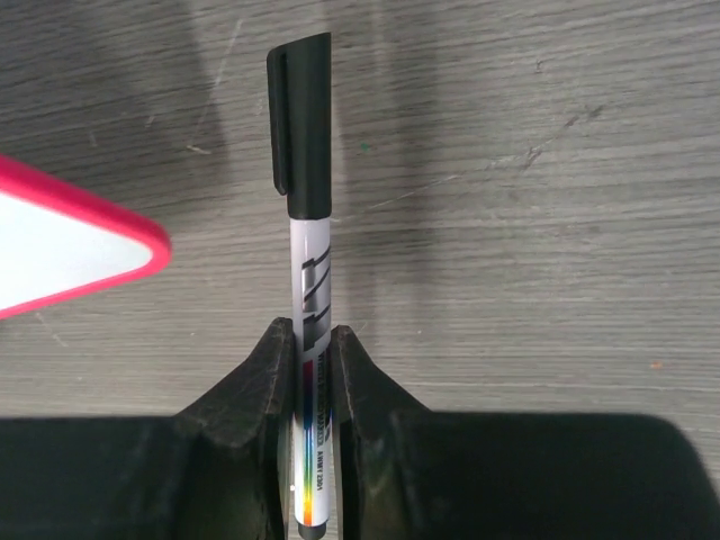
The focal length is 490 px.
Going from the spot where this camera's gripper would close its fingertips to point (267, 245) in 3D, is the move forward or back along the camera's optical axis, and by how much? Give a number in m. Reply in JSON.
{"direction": "forward", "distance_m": 0.023}

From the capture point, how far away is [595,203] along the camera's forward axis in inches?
5.78

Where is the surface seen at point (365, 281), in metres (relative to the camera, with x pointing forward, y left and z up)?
(0.172, -0.001, -0.004)

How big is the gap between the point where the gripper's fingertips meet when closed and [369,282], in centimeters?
3.3

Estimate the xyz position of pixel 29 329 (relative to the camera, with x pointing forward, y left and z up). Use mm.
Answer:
(214, 154, -27)

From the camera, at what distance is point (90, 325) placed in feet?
0.675

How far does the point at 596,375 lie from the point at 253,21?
160 mm

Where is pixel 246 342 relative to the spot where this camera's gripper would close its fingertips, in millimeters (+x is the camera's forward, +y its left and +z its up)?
(46, 32, -10)

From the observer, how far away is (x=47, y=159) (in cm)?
17.1

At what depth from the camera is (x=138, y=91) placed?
153 mm

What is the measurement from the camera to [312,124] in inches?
4.25

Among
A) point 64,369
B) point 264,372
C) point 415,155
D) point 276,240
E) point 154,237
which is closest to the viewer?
point 264,372

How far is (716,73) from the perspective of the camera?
0.128m

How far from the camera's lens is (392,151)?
0.150 meters

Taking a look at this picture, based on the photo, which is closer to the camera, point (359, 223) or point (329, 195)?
point (329, 195)

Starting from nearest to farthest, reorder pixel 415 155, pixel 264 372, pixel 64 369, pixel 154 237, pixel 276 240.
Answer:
pixel 264 372, pixel 154 237, pixel 415 155, pixel 276 240, pixel 64 369

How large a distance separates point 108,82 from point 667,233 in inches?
7.06

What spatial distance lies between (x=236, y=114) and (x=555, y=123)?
3.70 inches

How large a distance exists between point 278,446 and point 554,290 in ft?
0.366

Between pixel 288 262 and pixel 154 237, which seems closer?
pixel 154 237

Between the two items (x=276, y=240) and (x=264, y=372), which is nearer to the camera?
(x=264, y=372)

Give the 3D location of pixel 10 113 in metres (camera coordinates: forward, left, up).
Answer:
(0.165, 0.125, 0.056)

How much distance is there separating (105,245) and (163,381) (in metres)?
0.110

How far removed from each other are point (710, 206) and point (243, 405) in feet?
0.454

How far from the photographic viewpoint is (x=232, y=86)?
14.8 cm

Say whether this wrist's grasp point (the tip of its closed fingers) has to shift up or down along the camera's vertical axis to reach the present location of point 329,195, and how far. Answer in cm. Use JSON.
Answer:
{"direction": "up", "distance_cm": 3.7}

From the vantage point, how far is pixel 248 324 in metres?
0.190
